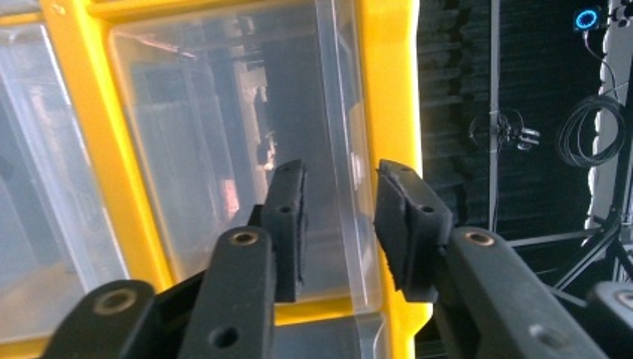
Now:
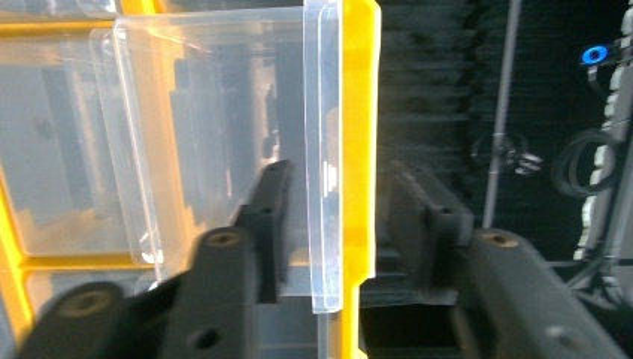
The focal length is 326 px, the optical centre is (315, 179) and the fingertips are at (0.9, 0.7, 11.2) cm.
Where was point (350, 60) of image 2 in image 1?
[378, 31]
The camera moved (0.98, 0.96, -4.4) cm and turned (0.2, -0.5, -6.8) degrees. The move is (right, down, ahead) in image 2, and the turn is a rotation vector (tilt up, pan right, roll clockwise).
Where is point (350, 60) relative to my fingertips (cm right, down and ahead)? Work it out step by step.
In image 1: (378, 31)
Lens distortion: small
Without the rotation = (378, 31) rotated by (-0.2, 0.5, 6.8) degrees = (398, 41)
Disparity in x = 398 − 350 = 48 px
Pixels from centre = 398 − 315 = 83 px
Depth = (focal length × move right − pixels from centre × move ahead) / disparity = (326 × 0.98 − 83 × (-4.4)) / 48 = (319.48 − (-365.2)) / 48 = 684.68 / 48 = 14.3 cm
Right of the camera = (x − centre x) × depth / focal length = (350 − 315) × 14.3 / 326 = 1.5 cm
Down from the camera = (y − centre y) × depth / focal length = (60 − 179) × 14.3 / 326 = -5.2 cm
From the fingertips = (right, down, depth) − fingertips = (1.5, -5.2, 14.3) − (0.9, 0.7, 11.2) = (0.6, -5.9, 3.1) cm
Between the fingers? no
